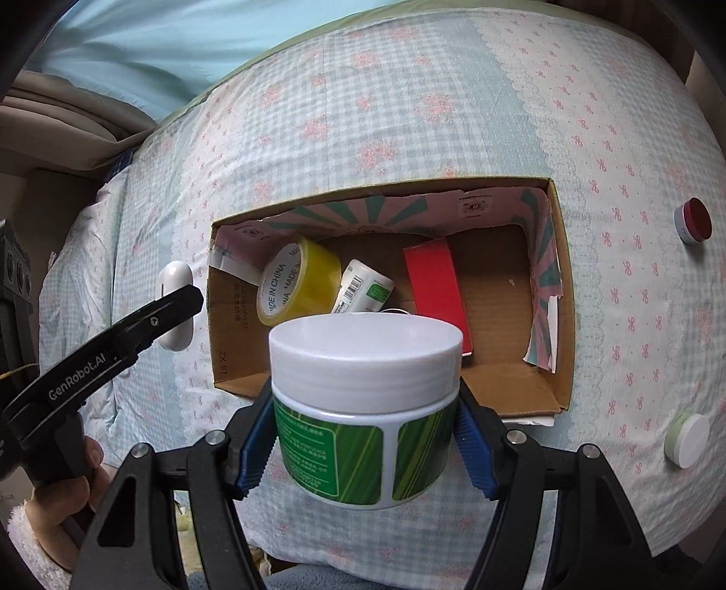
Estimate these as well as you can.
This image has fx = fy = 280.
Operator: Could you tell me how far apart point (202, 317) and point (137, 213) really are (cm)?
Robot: 44.8cm
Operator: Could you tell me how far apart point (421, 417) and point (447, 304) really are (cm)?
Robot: 17.0cm
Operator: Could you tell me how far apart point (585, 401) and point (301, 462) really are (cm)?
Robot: 29.3cm
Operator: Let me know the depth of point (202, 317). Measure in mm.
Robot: 387mm
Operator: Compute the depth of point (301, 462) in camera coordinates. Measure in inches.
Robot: 3.1in
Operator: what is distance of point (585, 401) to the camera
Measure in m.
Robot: 0.213m
